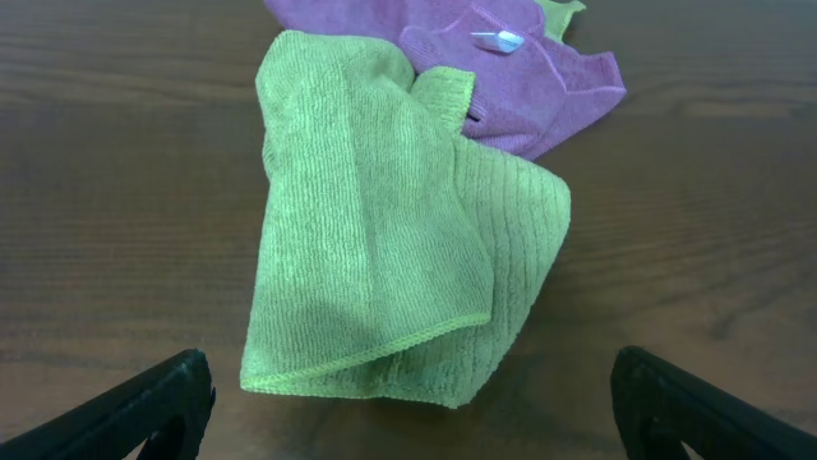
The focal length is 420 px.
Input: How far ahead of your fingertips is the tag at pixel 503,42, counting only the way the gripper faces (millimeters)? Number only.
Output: 239
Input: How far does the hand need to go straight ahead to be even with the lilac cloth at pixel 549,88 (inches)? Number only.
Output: 9
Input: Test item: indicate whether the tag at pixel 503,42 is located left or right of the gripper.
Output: right
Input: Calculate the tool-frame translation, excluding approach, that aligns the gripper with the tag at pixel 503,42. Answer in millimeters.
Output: 66 right, 69 up
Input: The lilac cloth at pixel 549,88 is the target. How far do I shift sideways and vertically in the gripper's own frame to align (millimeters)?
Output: 100 right, 40 up
